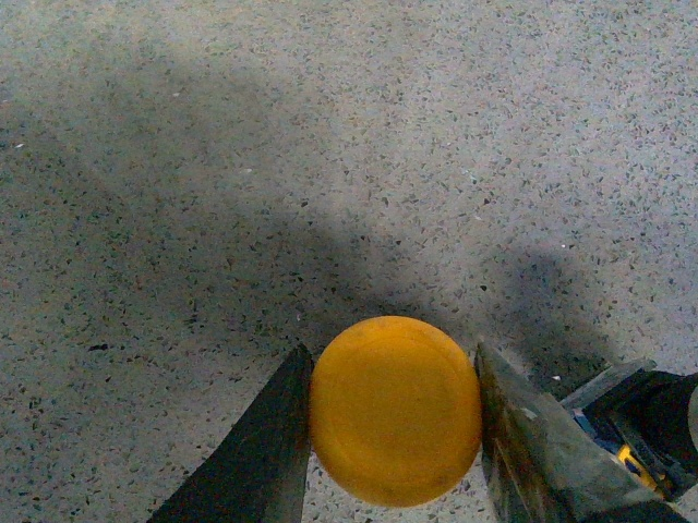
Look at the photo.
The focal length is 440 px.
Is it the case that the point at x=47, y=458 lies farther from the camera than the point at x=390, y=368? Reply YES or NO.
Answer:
YES
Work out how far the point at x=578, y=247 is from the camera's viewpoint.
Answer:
~18.6 cm
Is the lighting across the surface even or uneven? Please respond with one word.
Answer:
Uneven
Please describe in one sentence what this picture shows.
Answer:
The picture shows a round orange object between the dark fingers of a gripper above a speckled grey surface, with a partly visible black item with blue and yellow parts at the lower right.
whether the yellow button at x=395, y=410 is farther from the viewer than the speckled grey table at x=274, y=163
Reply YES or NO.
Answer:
NO
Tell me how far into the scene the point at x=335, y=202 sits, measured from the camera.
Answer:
~19.2 cm
